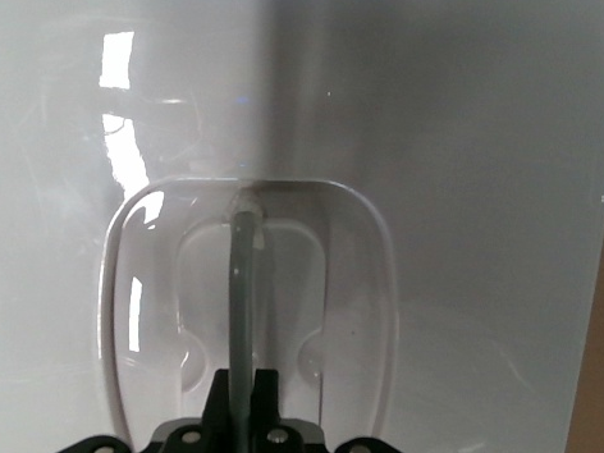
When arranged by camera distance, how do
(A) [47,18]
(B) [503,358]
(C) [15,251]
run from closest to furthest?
(A) [47,18], (C) [15,251], (B) [503,358]

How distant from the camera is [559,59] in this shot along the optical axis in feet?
0.688

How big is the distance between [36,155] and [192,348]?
0.351ft

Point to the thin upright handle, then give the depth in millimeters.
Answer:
[246,283], 180 millimeters

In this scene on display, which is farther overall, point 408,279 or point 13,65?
point 408,279

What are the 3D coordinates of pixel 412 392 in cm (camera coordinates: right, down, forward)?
(5.2, 7.9, 24.0)

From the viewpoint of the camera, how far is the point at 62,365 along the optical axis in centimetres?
22.4

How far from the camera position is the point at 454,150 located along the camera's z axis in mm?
216

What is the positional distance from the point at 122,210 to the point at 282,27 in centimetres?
10.1

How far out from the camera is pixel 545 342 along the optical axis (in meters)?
0.248

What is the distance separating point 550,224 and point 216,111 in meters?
0.158

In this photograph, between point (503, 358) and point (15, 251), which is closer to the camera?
point (15, 251)

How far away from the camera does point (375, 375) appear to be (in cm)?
23.7

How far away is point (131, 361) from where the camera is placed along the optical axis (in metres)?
0.226

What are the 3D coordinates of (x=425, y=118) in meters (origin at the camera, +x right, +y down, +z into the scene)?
(0.052, -0.046, 0.210)

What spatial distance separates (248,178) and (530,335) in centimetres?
15.6

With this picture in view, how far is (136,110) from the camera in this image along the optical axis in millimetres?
199

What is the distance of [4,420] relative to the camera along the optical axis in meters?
0.225
